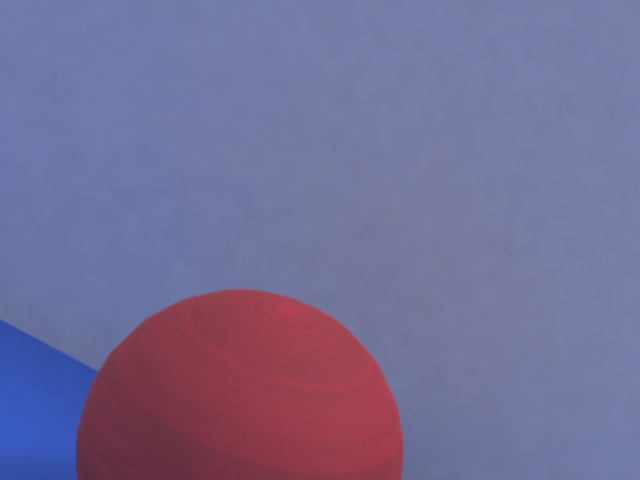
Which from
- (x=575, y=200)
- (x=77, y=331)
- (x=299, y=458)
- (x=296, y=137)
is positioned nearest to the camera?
(x=299, y=458)

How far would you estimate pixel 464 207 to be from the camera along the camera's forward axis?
417mm

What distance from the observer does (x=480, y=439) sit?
42.8 cm

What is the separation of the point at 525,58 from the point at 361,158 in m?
0.047

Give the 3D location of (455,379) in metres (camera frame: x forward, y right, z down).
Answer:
(0.427, 0.032, 0.033)

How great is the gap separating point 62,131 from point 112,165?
0.053 ft

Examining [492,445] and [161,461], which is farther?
[492,445]

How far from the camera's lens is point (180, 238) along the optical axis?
0.451 metres

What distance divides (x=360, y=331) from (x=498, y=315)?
35 mm

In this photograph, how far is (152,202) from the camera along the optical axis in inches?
17.80

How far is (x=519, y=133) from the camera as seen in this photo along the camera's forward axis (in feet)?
1.337

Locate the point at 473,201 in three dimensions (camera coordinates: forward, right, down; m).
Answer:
(0.416, 0.035, -0.009)

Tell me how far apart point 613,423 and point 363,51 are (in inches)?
4.01

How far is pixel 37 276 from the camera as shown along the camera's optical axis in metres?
0.472

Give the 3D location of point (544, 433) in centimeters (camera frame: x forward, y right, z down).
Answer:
(42.0, 5.2, 4.4)

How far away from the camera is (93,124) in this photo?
0.455 meters

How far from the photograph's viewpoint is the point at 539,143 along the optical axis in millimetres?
406

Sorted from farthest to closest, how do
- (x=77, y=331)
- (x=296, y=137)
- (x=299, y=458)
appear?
(x=77, y=331)
(x=296, y=137)
(x=299, y=458)

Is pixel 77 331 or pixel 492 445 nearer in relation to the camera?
pixel 492 445

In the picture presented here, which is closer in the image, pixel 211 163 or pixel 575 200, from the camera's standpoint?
pixel 575 200

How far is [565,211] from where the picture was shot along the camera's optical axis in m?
0.407

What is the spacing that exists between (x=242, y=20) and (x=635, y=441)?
133 mm

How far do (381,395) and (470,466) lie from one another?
0.069 m
